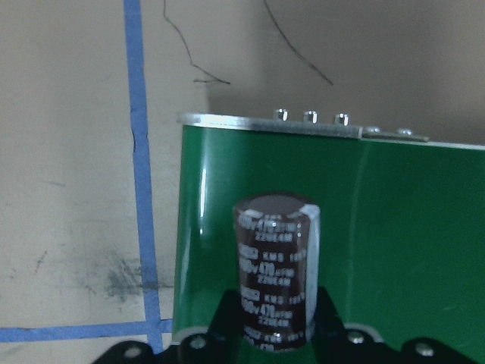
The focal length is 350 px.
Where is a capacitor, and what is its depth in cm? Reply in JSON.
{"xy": [276, 224], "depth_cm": 12.1}
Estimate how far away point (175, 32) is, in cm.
21.3
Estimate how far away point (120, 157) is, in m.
0.223
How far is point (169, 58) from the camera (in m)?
0.215
